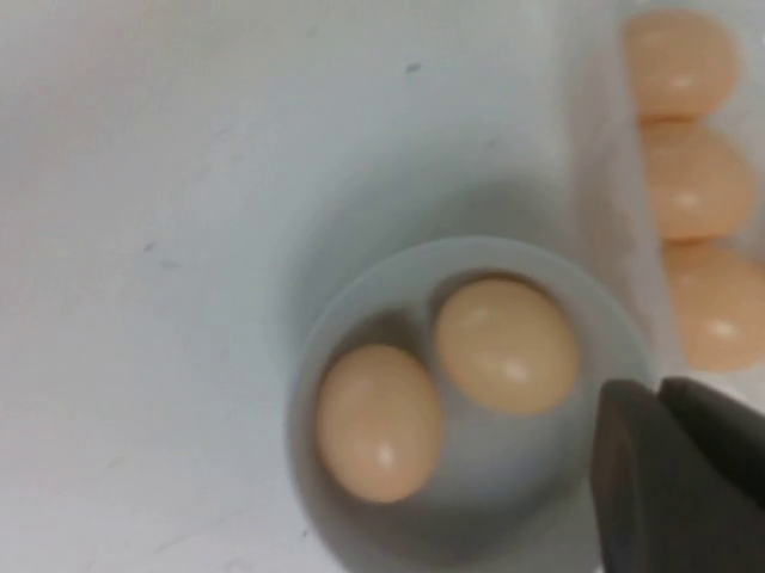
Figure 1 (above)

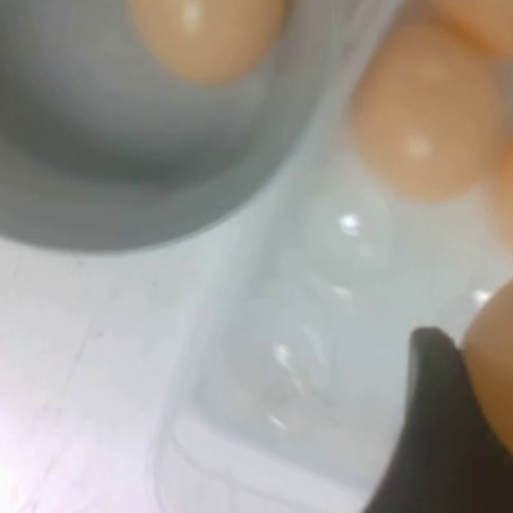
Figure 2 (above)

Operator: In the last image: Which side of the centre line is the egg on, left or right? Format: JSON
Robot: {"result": "right"}
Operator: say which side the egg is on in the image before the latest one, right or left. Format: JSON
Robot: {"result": "right"}
